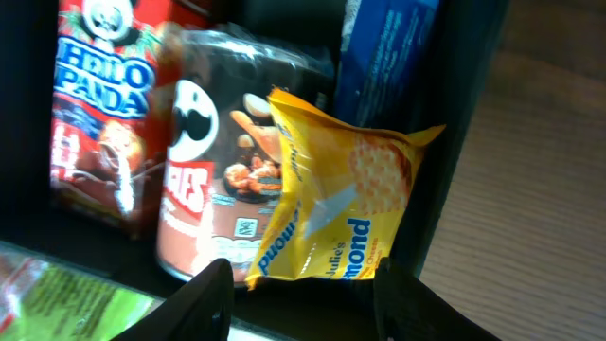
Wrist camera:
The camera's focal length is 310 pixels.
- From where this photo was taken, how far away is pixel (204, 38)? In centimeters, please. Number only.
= 12
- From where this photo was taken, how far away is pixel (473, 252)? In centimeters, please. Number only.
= 18
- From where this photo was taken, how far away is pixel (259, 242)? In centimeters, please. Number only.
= 13
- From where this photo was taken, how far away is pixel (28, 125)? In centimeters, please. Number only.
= 15
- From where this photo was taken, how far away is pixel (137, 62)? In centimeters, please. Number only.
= 14
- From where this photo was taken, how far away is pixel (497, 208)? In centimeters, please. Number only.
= 18
